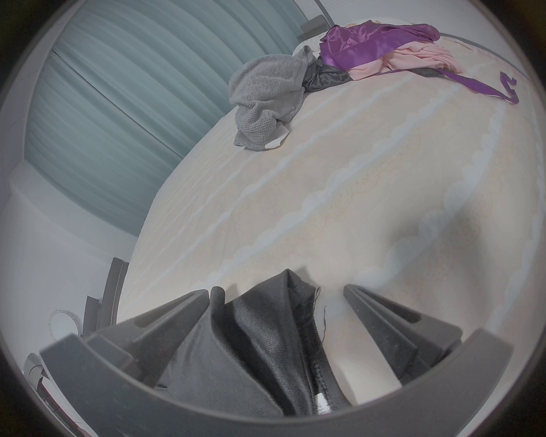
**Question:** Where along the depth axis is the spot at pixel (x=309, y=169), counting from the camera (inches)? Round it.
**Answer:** That's 6 in.

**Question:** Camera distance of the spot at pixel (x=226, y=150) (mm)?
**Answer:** Around 344 mm.

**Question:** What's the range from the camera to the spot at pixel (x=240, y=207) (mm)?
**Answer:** Close to 184 mm.

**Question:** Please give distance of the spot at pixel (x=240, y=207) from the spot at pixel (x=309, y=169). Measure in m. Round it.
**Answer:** They're about 0.09 m apart.

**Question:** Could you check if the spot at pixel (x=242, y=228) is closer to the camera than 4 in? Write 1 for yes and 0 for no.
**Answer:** 0

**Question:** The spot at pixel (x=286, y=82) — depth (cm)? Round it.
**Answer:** Estimated at 21 cm.

